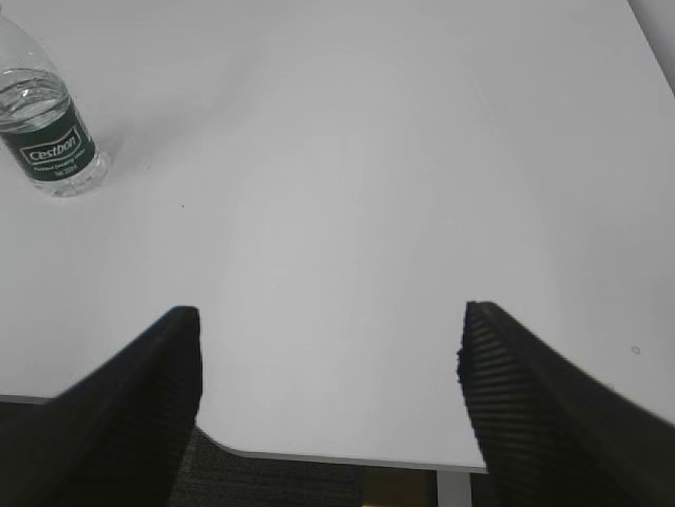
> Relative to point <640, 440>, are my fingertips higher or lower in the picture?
Higher.
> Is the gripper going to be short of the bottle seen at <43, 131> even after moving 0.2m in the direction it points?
Yes.
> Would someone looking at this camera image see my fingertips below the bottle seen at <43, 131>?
Yes.
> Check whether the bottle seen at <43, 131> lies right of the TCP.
No.
